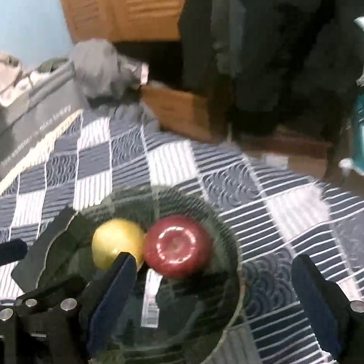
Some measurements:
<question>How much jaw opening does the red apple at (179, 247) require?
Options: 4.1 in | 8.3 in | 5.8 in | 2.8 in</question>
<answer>2.8 in</answer>
